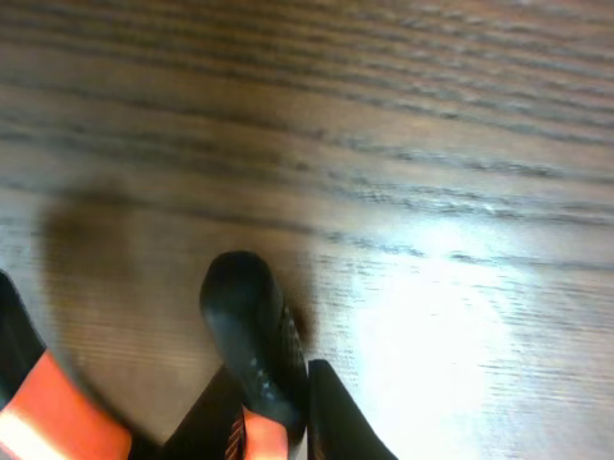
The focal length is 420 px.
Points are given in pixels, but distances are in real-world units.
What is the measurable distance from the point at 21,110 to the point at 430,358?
0.105 meters

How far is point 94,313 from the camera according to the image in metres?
0.095

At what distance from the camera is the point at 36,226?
0.083 metres

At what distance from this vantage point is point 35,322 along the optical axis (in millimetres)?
95

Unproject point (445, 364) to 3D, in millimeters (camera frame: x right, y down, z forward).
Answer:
(34, 34, 107)

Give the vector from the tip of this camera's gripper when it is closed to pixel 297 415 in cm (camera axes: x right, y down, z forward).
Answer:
(0.6, 0.1, -1.5)

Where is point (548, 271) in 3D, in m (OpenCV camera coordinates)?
(0.052, 0.009, 0.095)

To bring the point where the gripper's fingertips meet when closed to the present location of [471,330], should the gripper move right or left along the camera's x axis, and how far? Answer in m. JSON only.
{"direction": "right", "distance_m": 0.047}

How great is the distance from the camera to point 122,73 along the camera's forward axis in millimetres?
71

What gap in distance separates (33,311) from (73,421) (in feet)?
0.091

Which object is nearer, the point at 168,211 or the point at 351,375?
the point at 168,211

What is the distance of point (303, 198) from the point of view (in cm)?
8.4

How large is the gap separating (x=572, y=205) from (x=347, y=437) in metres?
0.064

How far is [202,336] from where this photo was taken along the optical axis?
0.326 feet

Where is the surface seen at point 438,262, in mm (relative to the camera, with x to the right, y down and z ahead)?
(28, 7, 92)

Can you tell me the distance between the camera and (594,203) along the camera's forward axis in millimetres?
87

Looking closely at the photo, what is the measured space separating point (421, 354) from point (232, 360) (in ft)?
0.174

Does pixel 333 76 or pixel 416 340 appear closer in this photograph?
pixel 333 76

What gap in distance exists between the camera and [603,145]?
0.081m

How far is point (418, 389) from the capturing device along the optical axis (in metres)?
0.110

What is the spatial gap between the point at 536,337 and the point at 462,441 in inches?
1.57

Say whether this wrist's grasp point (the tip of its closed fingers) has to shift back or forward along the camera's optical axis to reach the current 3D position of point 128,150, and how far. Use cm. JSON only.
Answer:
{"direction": "back", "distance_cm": 1.8}

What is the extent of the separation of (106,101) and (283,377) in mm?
60

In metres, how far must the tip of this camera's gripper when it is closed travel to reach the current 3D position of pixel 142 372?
0.036

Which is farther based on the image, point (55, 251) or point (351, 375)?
point (351, 375)
